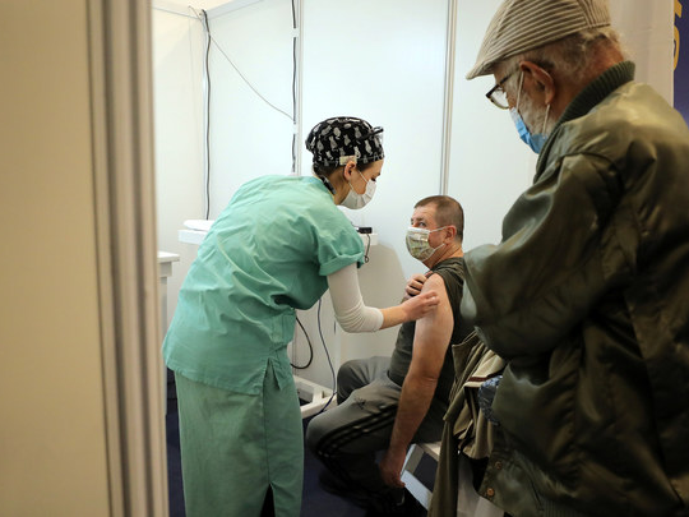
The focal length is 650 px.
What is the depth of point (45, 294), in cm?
76.6
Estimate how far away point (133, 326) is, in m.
0.813
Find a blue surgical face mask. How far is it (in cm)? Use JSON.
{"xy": [523, 129], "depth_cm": 124.2}
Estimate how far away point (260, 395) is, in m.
1.528
